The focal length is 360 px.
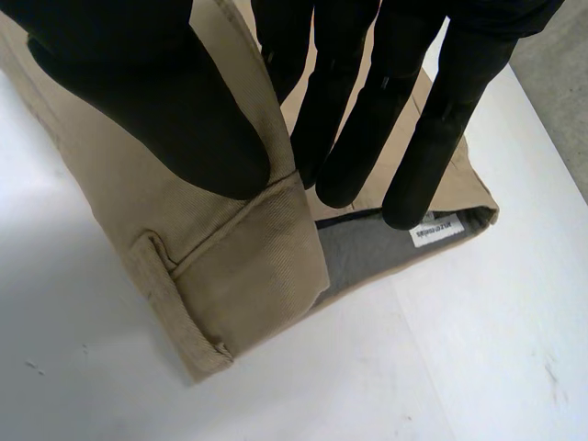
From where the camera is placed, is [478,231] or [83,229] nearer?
[83,229]

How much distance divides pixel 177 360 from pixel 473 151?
399mm

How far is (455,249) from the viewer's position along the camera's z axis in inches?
12.20

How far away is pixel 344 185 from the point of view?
5.14 inches

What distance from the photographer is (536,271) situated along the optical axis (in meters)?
0.382

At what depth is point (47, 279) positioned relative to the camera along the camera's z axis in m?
0.141

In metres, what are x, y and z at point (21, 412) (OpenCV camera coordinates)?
(-0.095, 0.068, 0.126)

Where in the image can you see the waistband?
[230,266]

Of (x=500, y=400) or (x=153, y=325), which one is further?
(x=500, y=400)

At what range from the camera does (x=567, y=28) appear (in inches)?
22.96

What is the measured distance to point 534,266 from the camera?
1.258 ft

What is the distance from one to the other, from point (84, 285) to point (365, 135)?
0.125 m

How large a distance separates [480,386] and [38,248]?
0.943 feet

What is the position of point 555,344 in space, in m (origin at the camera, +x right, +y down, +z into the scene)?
(0.255, 0.123, 0.345)

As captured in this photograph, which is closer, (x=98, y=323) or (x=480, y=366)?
(x=98, y=323)

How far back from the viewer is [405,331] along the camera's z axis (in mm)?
238

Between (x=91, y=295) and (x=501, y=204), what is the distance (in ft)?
1.336

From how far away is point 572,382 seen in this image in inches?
13.28
